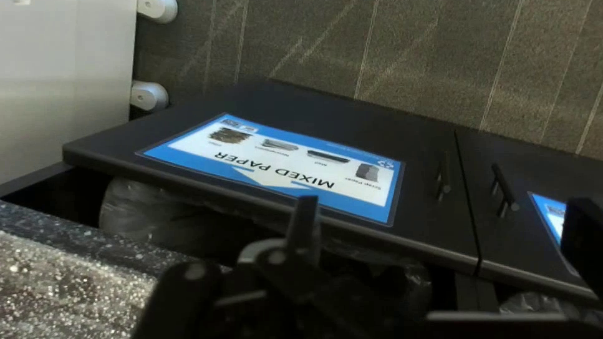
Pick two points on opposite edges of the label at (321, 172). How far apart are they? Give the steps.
Real size ≈ 27.6 cm
Endpoints: (184, 134), (395, 193)
Size in the image = √((395 − 184)² + (193 − 134)²) = 219 px
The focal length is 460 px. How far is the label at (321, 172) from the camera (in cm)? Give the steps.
Distance = focal length × real size / size in the image = 460 × 27.6 / 219 = 58.0 cm
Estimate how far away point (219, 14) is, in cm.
111.2
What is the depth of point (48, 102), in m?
0.904
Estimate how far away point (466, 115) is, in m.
1.082
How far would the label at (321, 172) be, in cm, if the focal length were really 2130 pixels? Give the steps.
Distance = focal length × real size / size in the image = 2130 × 27.6 / 219 = 268.4 cm
